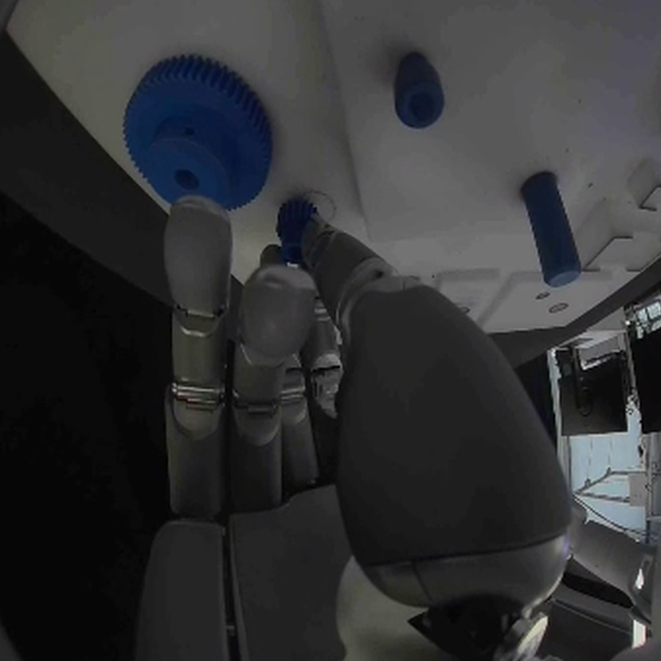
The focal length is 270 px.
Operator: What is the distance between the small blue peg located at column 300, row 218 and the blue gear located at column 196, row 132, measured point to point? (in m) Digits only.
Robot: 0.06
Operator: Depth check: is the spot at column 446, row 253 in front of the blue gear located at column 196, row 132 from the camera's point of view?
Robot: No
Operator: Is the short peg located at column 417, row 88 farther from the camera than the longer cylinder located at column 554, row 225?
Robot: No
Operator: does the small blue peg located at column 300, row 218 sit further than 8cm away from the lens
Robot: Yes
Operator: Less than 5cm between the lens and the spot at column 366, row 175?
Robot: No
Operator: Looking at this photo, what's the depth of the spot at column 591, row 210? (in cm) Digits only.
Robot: 10
